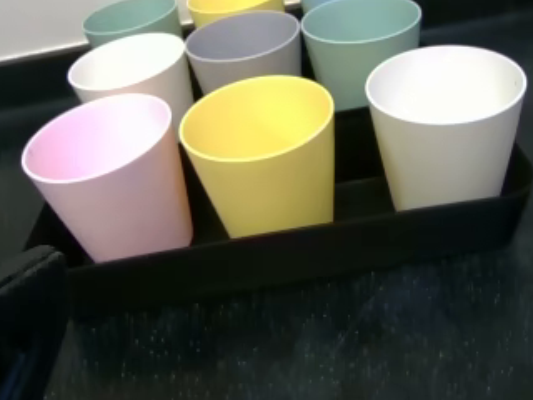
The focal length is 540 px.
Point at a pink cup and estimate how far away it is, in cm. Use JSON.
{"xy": [114, 177], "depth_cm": 24.5}
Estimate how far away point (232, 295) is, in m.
0.285
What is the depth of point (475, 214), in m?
0.258
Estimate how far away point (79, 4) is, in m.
0.464
